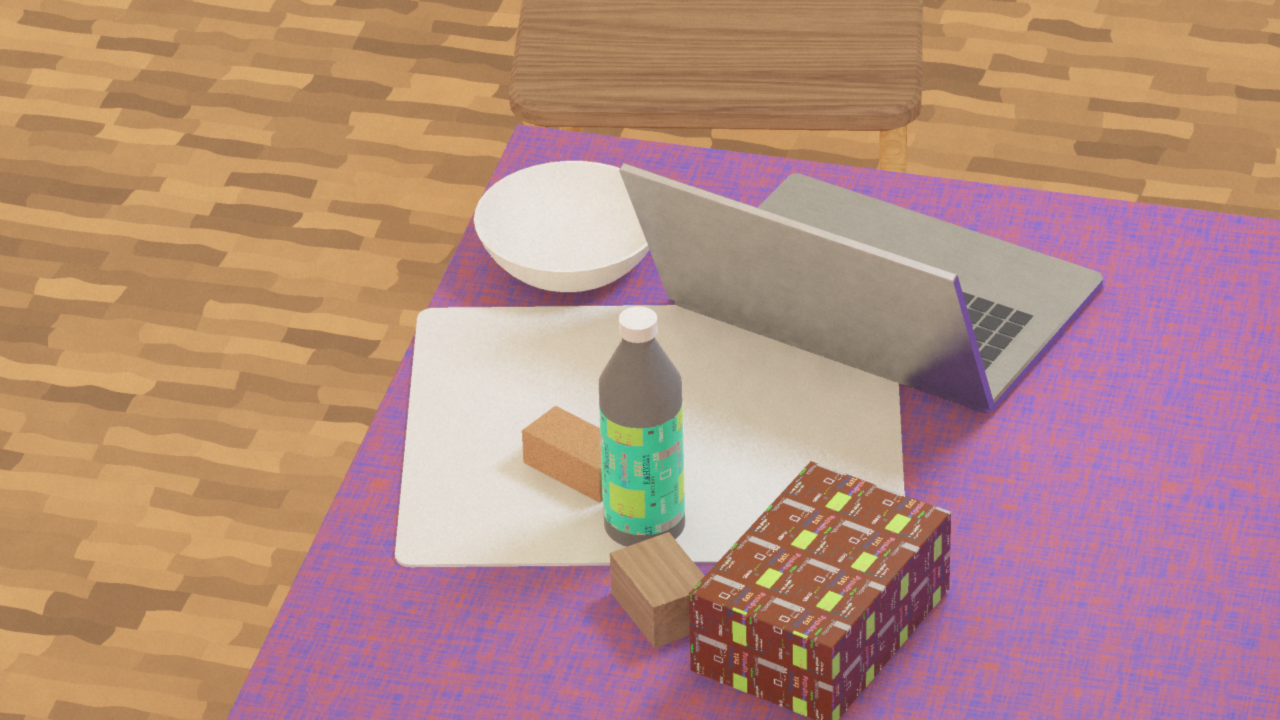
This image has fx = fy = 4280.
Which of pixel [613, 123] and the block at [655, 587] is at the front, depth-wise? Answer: The block at [655, 587].
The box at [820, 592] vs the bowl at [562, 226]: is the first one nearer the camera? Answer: Yes.
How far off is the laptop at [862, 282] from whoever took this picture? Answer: 11.5 ft.
